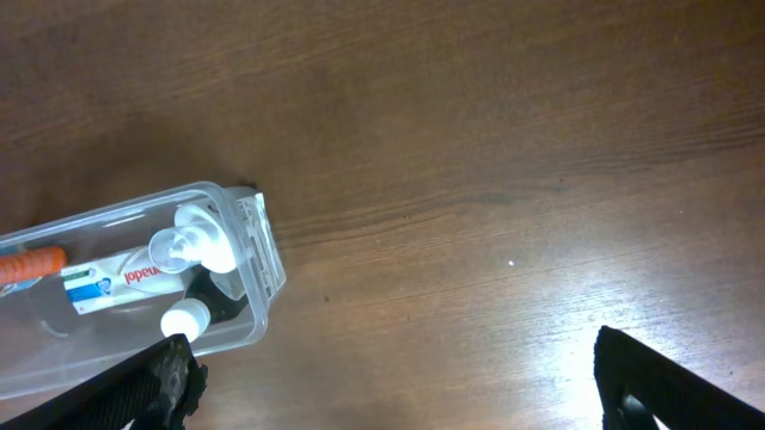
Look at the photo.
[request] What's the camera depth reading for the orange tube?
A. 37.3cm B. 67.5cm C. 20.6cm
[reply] A. 37.3cm
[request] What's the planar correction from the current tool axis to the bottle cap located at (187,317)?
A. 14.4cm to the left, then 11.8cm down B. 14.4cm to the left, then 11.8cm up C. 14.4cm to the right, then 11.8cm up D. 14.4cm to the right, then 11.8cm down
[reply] A. 14.4cm to the left, then 11.8cm down
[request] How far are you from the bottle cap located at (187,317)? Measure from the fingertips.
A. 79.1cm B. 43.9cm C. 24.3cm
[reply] C. 24.3cm
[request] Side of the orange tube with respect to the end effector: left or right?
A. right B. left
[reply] B. left
